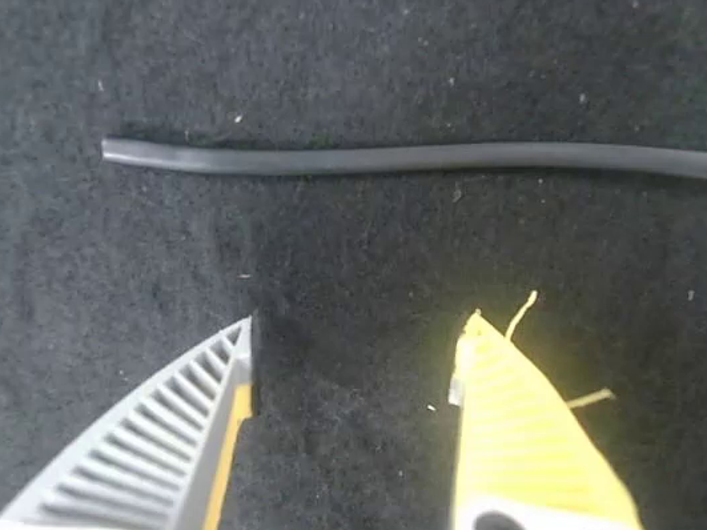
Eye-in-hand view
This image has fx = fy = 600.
the depth at point column 242, row 346? 0.108 m
depth from camera for point column 529, row 21 0.118 m
Please tell me the depth of point column 223, row 364 as seen from the camera. 0.104 m
ok so point column 629, row 96 and point column 153, row 485, which one is further away from the camera in this shot point column 629, row 96
Is the separation between point column 587, row 133 and the camera under 0.25 m? (Y/N) Y
What is the true 3D distance from point column 629, row 96 to point column 223, row 364? 0.093 m
Report the depth value at point column 309, row 410. 0.131 m
